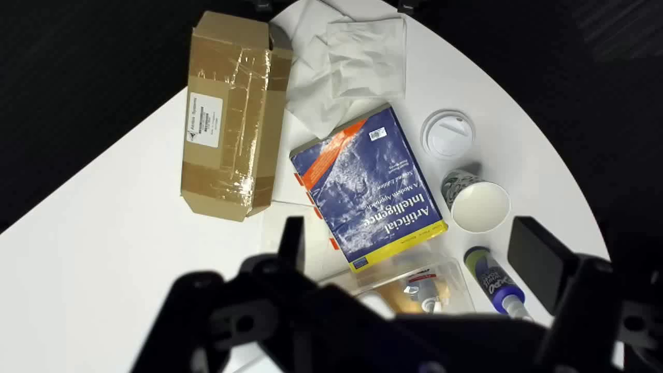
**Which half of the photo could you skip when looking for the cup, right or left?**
Left

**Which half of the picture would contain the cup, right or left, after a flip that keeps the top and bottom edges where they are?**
Left

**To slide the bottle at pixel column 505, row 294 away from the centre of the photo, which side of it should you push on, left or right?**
Left

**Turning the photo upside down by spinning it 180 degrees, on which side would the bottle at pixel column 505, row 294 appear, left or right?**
Left

